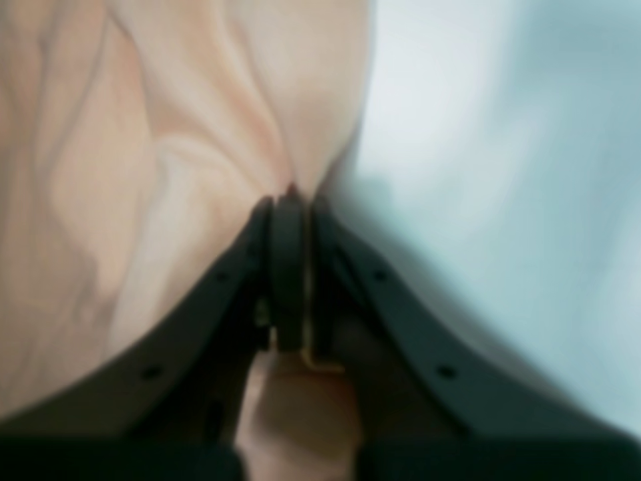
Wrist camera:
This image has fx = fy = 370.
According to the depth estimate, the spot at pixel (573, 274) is 4.3 in from the camera.
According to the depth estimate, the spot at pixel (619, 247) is 4.2 in from the camera.
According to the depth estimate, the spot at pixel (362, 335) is 3.1 in from the camera.
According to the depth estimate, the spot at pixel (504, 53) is 4.6 in from the camera.
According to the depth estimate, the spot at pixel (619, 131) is 4.2 in from the camera.
